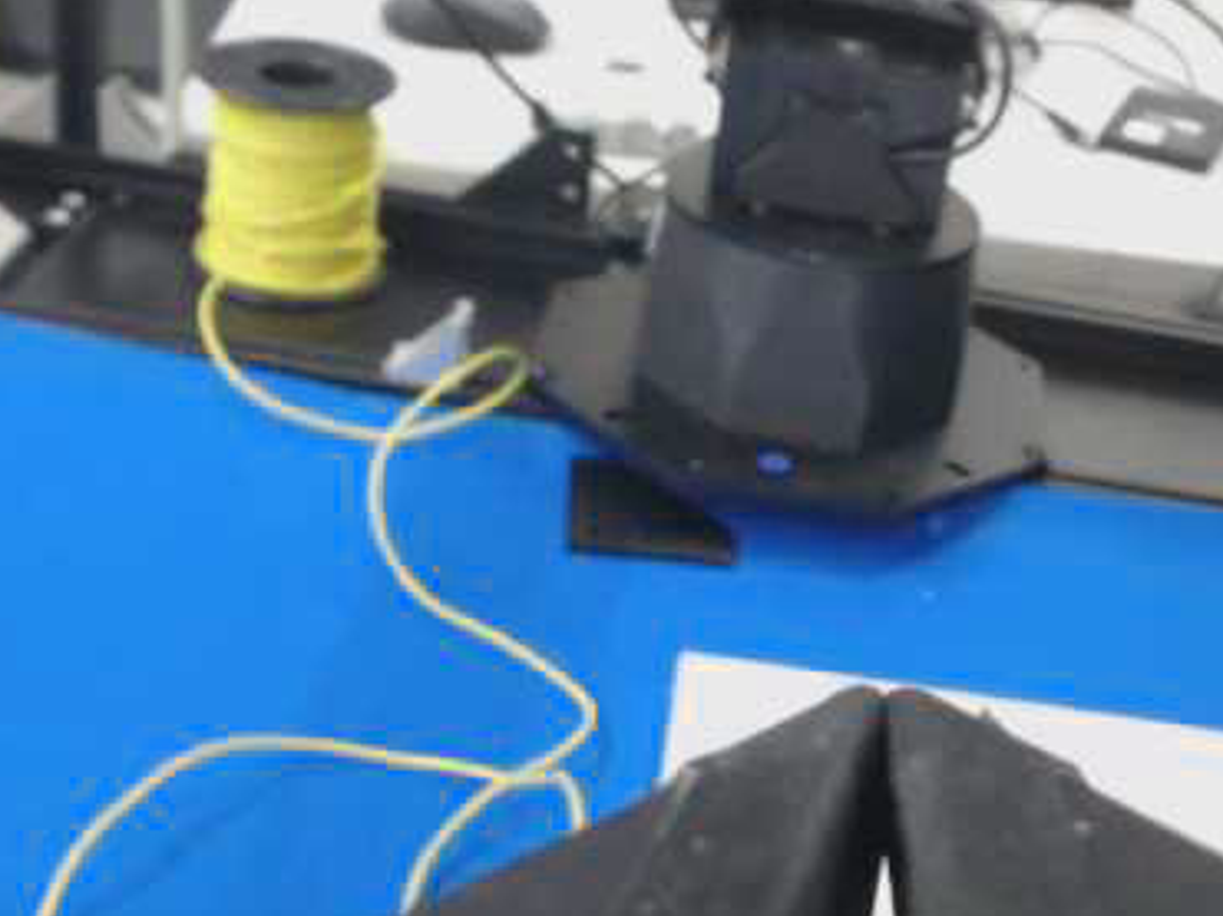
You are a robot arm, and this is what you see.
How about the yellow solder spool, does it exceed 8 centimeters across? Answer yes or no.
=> no
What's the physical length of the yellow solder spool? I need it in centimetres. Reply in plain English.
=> 10.0 centimeters end to end.
